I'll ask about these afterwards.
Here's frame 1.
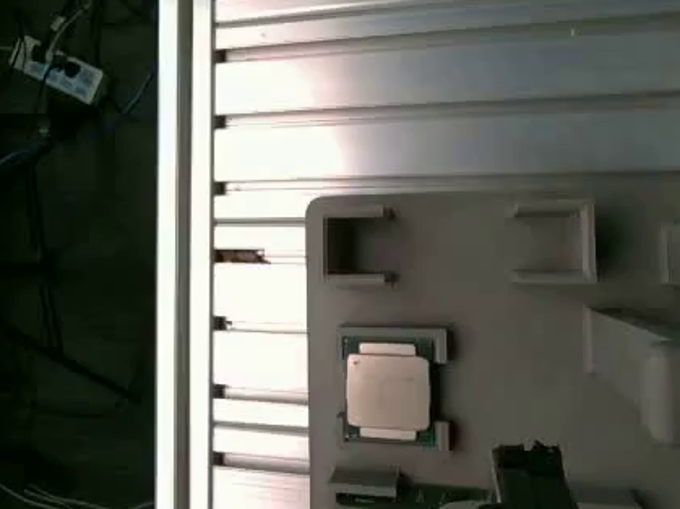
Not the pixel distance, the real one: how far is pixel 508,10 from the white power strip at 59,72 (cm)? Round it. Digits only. 111
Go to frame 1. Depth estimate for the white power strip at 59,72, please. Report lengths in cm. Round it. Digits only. 121
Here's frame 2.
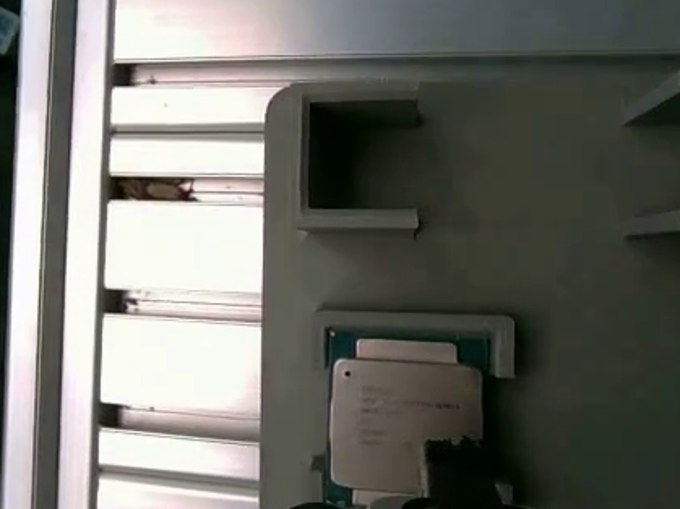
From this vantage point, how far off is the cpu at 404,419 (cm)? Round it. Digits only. 19
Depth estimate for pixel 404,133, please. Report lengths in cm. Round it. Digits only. 20
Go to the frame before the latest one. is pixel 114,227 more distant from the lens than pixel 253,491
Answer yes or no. Yes
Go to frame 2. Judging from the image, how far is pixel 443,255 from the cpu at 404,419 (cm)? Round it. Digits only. 5
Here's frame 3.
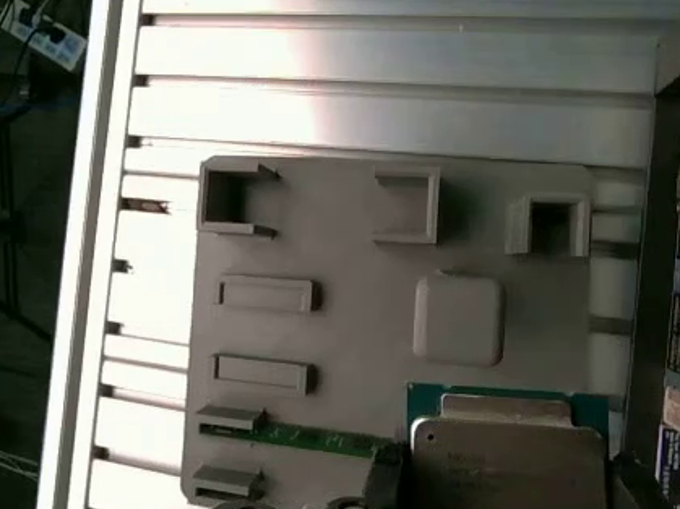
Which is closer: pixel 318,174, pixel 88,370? pixel 318,174
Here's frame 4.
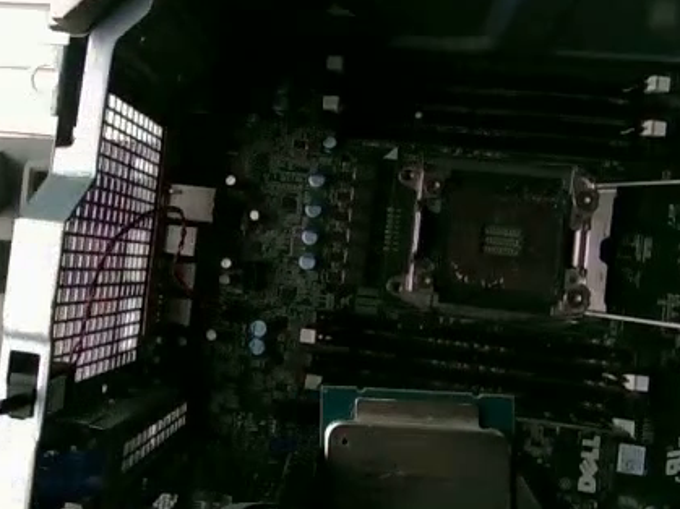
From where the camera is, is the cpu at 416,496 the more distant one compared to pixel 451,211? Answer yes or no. No
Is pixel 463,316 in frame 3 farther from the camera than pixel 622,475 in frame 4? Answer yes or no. No
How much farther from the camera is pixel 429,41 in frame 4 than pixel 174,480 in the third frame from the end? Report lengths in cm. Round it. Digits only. 8
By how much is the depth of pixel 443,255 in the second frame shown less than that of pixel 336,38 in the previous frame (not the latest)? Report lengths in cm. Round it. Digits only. 15
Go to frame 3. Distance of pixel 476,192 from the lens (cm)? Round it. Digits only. 31
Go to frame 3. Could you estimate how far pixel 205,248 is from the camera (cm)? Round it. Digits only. 32
